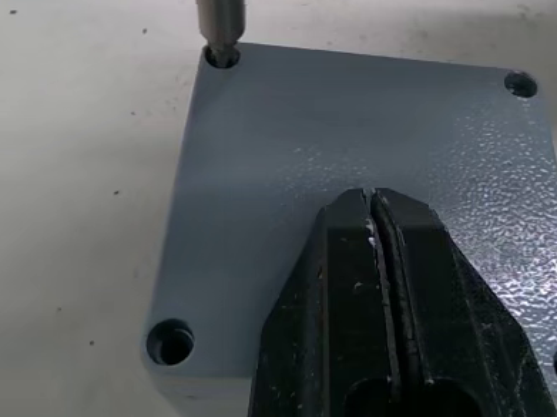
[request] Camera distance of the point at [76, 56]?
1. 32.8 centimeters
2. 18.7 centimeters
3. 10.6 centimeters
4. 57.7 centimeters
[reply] 2. 18.7 centimeters
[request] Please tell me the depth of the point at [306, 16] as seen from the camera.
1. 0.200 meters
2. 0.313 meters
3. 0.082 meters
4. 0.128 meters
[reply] 1. 0.200 meters
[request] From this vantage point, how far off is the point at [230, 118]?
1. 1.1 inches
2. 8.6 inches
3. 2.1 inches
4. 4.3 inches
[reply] 4. 4.3 inches
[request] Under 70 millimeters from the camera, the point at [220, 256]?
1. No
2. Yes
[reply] 1. No
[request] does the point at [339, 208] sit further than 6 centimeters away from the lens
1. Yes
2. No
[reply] 1. Yes
